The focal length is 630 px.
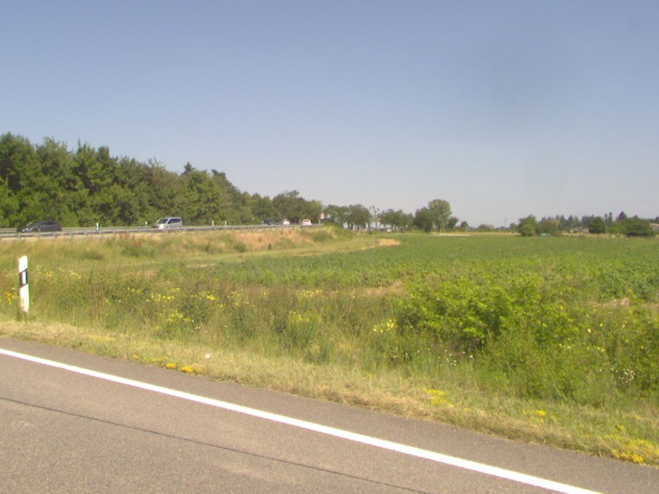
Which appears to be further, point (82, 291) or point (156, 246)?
point (156, 246)

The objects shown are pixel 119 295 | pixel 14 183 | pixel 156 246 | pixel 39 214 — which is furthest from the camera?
pixel 14 183

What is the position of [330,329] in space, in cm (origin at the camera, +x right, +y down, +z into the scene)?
(-1, 125, 1025)

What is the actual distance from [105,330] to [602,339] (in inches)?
297

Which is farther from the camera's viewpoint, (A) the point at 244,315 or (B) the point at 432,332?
(A) the point at 244,315

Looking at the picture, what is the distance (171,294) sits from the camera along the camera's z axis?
12.5 m

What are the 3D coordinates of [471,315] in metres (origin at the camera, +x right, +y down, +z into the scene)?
(1.86, 0.88, 9.00)

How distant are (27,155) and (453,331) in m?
65.6

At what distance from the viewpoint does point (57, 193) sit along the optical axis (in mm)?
63589

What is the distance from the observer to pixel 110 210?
233ft

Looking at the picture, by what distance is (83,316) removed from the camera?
38.8 feet

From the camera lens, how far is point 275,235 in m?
78.5

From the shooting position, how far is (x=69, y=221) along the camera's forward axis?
64.3 m

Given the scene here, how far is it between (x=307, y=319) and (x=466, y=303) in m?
3.00

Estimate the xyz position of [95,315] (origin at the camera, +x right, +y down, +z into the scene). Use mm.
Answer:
(-4395, 1248, 11420)

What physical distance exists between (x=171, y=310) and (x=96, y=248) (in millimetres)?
36842

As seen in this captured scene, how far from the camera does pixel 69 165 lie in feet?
223

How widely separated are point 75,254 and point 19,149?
28.1 meters

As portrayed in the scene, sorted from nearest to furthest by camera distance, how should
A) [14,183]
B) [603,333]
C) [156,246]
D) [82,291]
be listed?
[603,333] < [82,291] < [156,246] < [14,183]

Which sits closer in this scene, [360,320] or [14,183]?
[360,320]

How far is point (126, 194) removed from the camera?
239ft

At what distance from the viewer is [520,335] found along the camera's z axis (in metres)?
8.21

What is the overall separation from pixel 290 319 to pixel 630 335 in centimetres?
447
